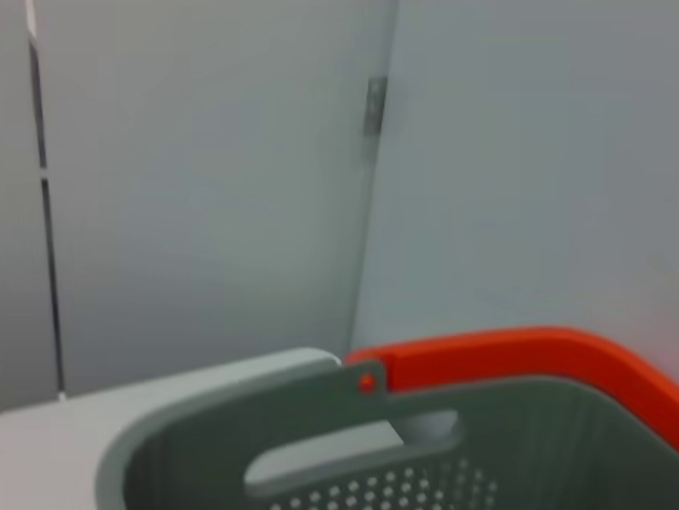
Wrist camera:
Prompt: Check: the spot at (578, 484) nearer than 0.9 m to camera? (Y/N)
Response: Y.

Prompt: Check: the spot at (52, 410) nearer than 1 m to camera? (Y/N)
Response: Y.

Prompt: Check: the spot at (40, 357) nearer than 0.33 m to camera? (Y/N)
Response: N.

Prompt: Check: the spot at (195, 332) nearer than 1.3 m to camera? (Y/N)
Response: Y.

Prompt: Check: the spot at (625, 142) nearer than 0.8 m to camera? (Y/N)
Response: Y.

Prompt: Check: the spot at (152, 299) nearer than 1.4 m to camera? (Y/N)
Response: Y.

